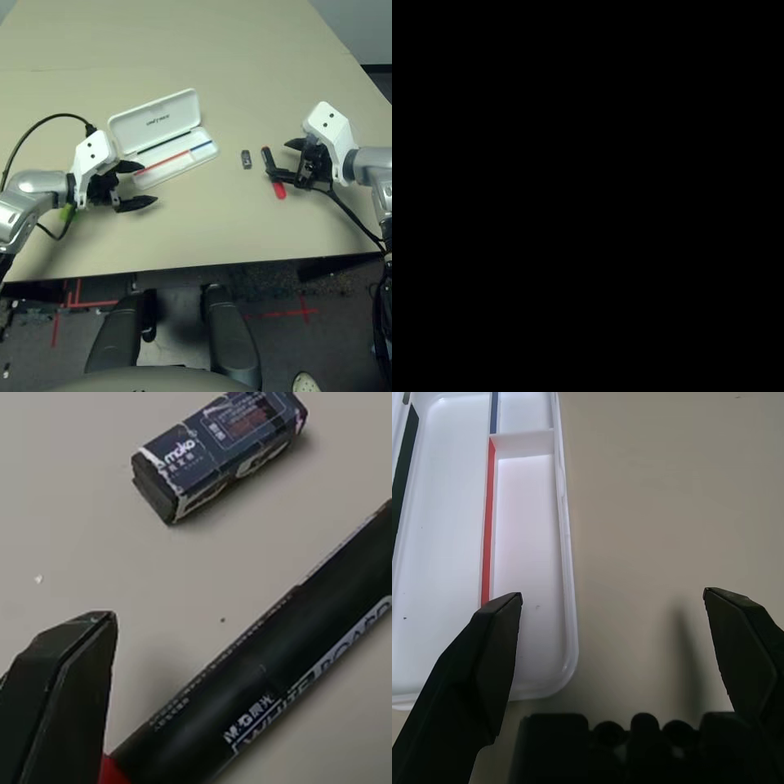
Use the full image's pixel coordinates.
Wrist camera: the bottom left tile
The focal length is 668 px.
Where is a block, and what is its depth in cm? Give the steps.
Position in the image: (217, 446)
Edge pixels: (144, 494), (294, 395)
Apparent span = sqrt((294 - 144)**2 + (494 - 395)**2) = 180 px
Real span ~ 4.5 cm
Depth = focal length * real span / apparent span = 668 * 4.5 / 180 = 16.7 cm
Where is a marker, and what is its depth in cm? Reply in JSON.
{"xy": [281, 641], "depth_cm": 14.3}
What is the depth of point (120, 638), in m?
0.147
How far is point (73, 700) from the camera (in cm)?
9.7
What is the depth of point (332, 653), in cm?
14.8
